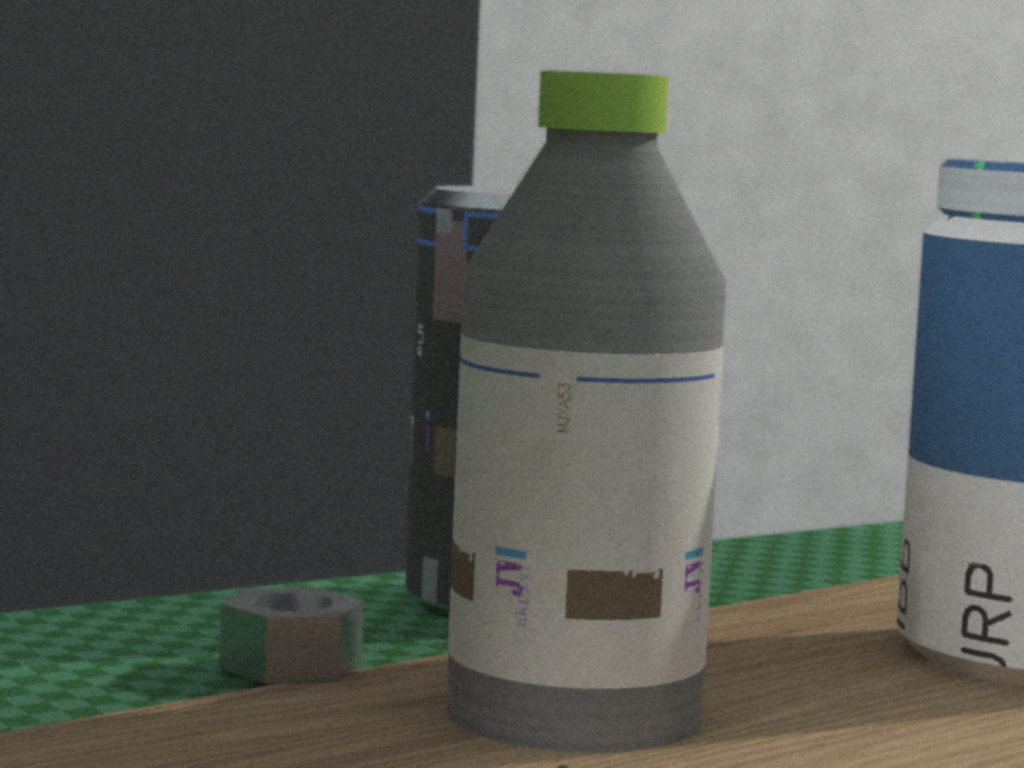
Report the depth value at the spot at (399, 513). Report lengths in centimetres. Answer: 107.1 centimeters
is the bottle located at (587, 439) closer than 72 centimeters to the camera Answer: yes
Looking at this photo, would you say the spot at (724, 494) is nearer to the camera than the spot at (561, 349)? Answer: no
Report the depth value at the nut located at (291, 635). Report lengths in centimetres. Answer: 54.4 centimeters
